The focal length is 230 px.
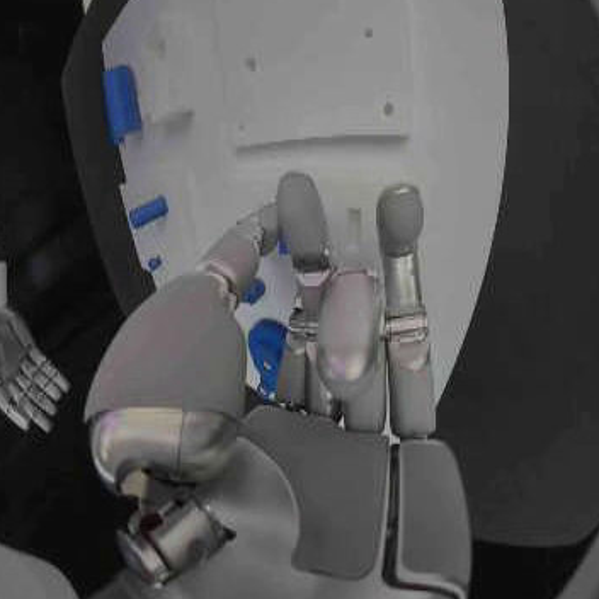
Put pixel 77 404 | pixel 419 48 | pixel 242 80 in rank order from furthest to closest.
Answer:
pixel 77 404, pixel 242 80, pixel 419 48

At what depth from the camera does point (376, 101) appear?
0.284 ft

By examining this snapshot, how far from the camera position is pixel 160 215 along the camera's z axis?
187 mm

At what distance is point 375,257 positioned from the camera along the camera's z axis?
0.424 ft

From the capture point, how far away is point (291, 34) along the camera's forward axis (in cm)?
8.6

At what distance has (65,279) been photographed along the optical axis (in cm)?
80.8

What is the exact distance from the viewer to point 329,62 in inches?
3.40

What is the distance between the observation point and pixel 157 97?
126 millimetres

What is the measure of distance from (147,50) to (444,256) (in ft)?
0.81

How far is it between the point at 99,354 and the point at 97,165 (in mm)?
936

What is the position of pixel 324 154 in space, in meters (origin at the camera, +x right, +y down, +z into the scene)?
(0.015, -0.062, 0.116)

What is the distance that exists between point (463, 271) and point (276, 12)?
5.76 inches

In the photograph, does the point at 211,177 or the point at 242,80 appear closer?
the point at 242,80

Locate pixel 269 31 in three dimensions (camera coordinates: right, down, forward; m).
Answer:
(-0.011, -0.111, 0.088)

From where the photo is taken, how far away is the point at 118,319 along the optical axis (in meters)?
1.06

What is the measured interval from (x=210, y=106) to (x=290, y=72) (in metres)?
0.07

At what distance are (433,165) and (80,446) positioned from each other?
103.7 centimetres

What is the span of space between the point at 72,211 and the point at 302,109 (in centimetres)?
112.5

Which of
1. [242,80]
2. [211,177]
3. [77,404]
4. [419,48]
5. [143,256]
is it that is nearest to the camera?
[419,48]

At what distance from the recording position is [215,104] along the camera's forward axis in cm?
13.1

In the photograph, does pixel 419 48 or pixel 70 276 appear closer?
pixel 419 48

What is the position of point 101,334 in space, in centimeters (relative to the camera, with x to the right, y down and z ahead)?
(-106.1, 17.6, 96.8)

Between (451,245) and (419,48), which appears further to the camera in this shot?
(451,245)
